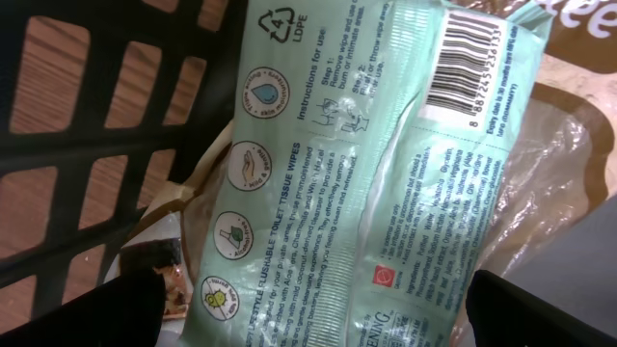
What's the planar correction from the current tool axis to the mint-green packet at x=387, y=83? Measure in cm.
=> It's 1.9 cm to the right and 5.9 cm up.
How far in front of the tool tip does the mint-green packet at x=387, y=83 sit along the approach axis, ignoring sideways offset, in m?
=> 0.006 m or so.
